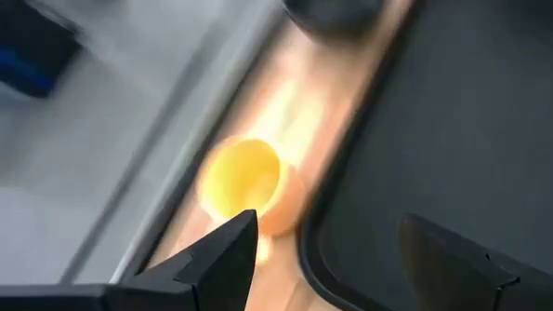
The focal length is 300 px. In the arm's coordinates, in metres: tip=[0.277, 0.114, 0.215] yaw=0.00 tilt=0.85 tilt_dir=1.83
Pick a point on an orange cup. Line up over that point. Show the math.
Orange cup: at (248, 182)
Going straight down, the gripper lands at: (371, 283)
Error right in the image: about -0.122 m
Error up in the image: about 0.108 m
Image right, in the arm's axes = (cos(yaw), sin(yaw)) = (cos(0.00), sin(0.00)) = (1.000, 0.000)
Image up, in the arm's axes = (-sin(yaw), cos(yaw)) = (0.000, 1.000)
Move = error right * image right + error up * image up = -0.122 * (1.000, 0.000) + 0.108 * (0.000, 1.000) = (-0.122, 0.108) m
New position = tip + move = (0.277, 0.114) + (-0.122, 0.108) = (0.155, 0.222) m
Length of the move = sqrt((-0.122)^2 + 0.108^2) = 0.163 m
Lined up before moving (within 0.02 m)? 0.163 >= 0.02, so no
